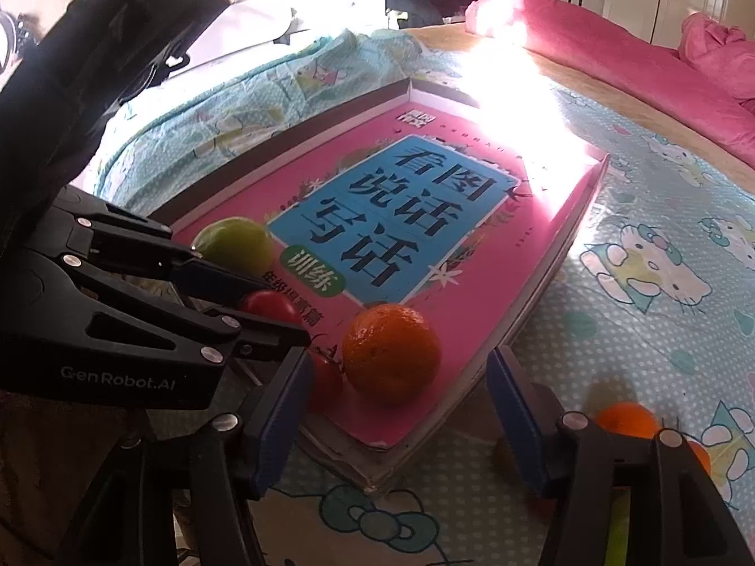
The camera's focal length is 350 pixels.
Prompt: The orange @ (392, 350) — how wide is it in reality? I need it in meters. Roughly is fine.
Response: 0.04 meters

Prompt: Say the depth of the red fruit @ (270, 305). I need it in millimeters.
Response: 150 millimeters

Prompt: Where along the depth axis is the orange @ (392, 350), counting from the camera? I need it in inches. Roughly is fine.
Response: 5 inches

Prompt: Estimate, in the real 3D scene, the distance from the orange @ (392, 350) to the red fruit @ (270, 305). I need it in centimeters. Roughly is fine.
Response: 6 centimeters

